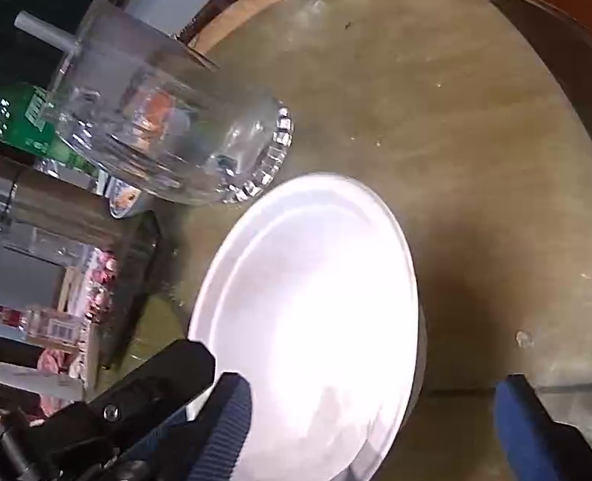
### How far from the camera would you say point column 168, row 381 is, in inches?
5.5 inches

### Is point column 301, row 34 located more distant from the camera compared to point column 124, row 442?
Yes

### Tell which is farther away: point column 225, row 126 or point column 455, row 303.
Point column 225, row 126

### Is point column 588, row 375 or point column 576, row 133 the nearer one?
Point column 588, row 375

